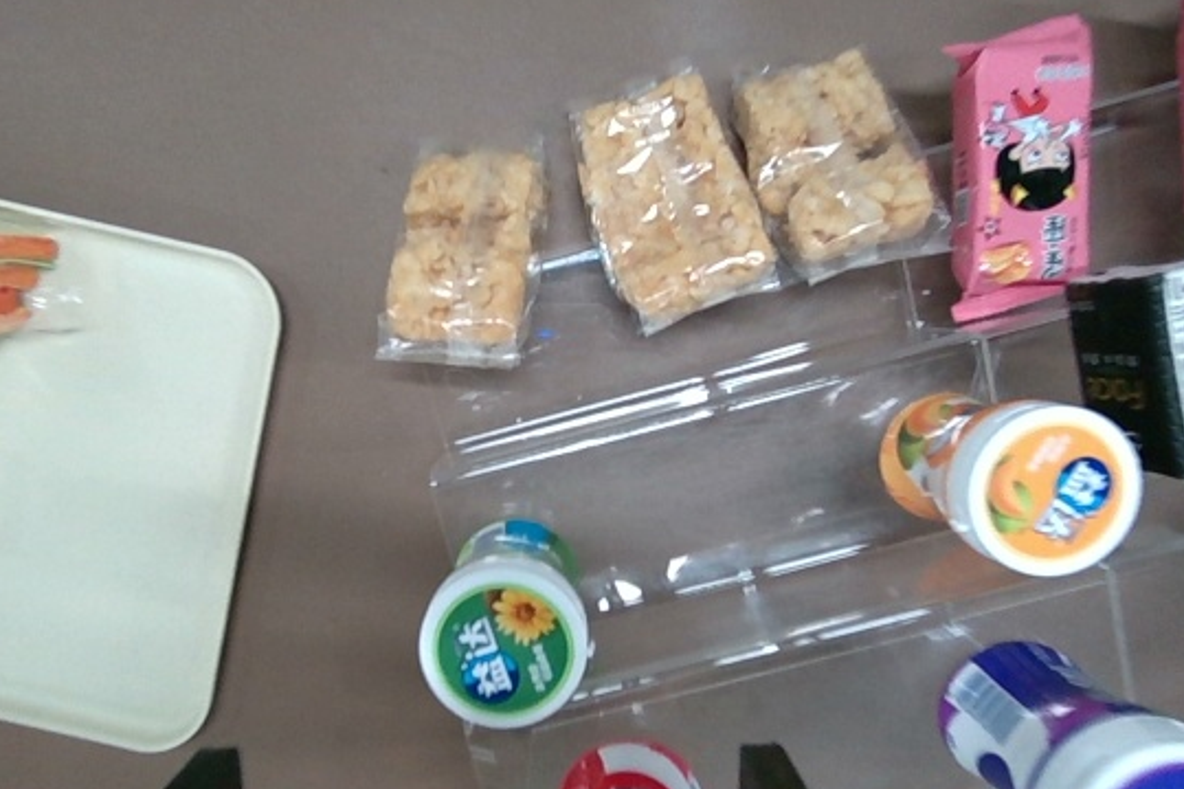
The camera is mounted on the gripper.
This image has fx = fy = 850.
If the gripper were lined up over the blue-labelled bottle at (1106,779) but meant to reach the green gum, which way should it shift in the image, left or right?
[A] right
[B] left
[B] left
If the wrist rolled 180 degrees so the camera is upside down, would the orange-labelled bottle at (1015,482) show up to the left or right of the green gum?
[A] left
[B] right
[A] left
